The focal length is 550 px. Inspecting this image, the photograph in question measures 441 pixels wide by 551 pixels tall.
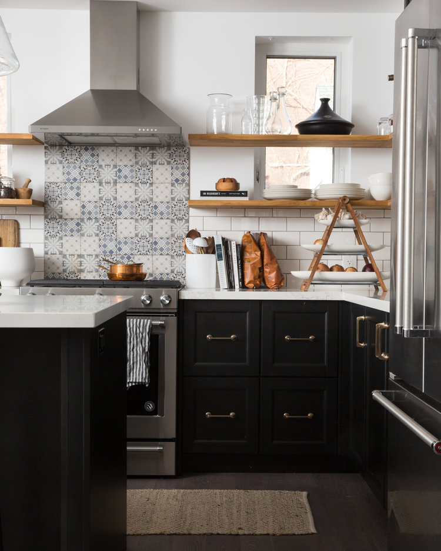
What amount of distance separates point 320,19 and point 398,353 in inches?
108

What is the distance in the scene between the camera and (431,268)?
50.8 inches

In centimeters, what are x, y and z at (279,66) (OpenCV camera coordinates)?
(39, -141, 368)

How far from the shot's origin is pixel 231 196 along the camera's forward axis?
3342mm

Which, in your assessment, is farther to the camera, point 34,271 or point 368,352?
point 34,271

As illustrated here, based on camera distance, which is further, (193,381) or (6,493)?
(193,381)

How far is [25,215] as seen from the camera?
3.53 meters

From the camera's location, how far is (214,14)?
139 inches

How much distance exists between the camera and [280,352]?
2887 mm

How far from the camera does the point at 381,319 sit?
2264mm

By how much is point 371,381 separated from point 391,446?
0.74m

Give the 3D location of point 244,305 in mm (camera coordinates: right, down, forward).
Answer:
(129, 159, 2883)

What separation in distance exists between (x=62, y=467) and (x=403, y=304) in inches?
39.4

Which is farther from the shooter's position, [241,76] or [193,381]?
[241,76]

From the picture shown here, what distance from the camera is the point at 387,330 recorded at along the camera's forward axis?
2.20m

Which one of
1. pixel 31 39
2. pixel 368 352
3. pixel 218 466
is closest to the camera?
pixel 368 352

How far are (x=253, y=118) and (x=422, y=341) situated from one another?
2.33m

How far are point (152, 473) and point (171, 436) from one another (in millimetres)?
219

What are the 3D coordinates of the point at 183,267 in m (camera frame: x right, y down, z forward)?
(-0.24, -0.05, 3.55)

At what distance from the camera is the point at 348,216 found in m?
3.10

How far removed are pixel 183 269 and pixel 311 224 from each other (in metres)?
0.89

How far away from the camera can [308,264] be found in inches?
141

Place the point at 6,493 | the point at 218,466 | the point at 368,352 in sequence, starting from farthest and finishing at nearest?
the point at 218,466, the point at 368,352, the point at 6,493
